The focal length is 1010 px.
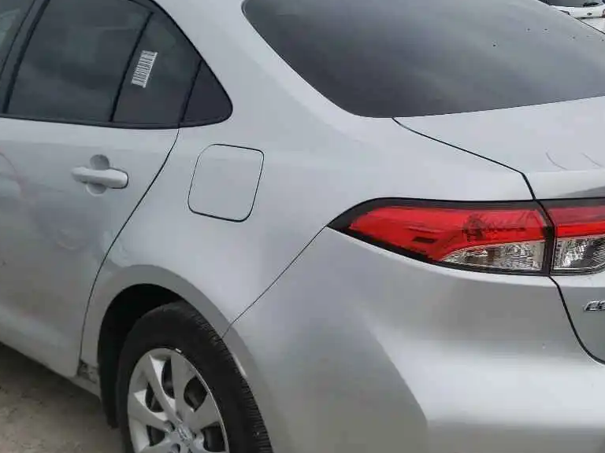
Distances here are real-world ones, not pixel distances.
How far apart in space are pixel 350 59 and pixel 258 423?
965 mm

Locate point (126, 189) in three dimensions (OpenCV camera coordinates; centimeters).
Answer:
(-49, -10, 282)

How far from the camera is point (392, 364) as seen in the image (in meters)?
2.12

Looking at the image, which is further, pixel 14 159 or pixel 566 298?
pixel 14 159

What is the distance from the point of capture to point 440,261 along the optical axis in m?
2.09

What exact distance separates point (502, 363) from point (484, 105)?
2.35 ft

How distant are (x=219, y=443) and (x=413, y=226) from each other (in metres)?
0.85

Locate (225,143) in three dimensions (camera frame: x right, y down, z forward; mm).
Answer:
(-196, -211, 2590)

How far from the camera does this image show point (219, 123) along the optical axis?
265 centimetres

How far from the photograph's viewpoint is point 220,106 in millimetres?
2668

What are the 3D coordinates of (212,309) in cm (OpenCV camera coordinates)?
(-22, 20, 247)

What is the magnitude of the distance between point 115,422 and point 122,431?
122 mm

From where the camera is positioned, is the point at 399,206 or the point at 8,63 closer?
the point at 399,206

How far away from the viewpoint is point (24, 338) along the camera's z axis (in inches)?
134

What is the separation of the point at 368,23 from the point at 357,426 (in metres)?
1.18

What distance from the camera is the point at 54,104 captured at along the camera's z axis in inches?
129

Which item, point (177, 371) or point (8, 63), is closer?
point (177, 371)

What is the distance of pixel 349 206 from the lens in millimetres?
2213

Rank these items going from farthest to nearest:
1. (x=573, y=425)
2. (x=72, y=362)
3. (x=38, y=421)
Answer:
1. (x=38, y=421)
2. (x=72, y=362)
3. (x=573, y=425)

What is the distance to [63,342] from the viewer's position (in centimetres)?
319

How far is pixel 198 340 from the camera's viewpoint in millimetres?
2519

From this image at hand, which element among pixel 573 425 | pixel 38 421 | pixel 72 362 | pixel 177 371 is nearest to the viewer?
pixel 573 425

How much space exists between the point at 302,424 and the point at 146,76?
1.19 meters
